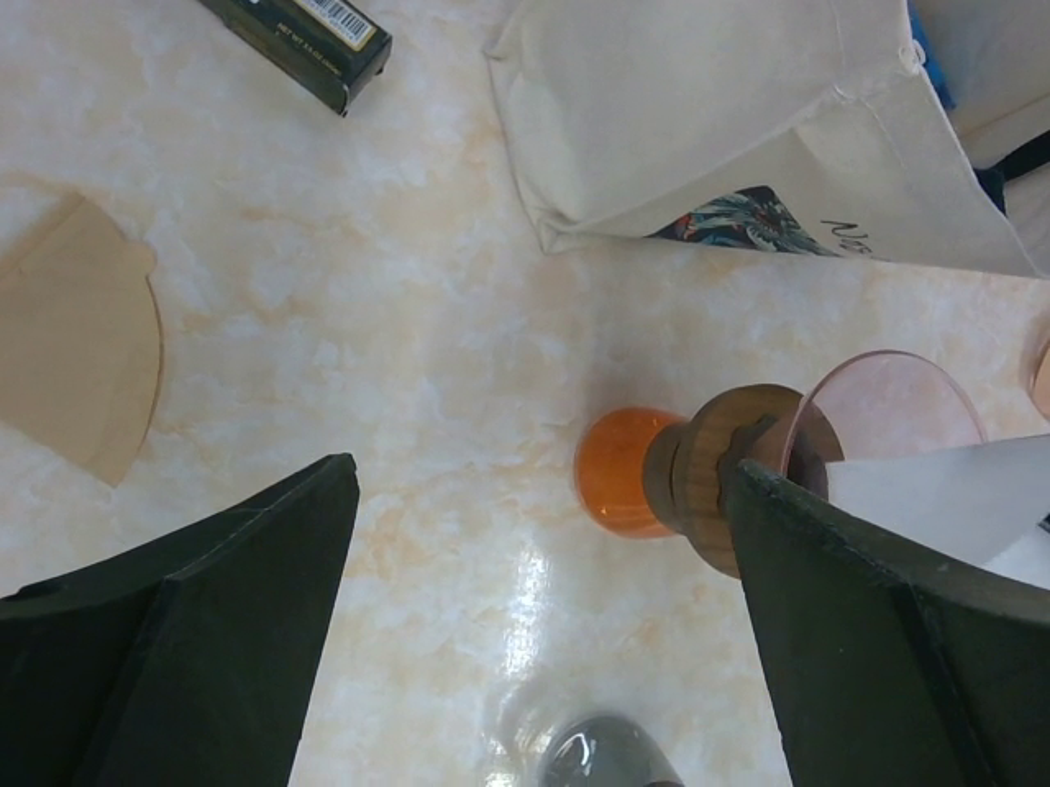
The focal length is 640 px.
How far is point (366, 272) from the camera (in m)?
0.40
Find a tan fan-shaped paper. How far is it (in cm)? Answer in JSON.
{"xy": [77, 310], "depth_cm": 33.8}
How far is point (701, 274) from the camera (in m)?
0.48
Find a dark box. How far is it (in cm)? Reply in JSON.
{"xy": [325, 45], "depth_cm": 35.6}
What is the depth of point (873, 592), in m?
0.08
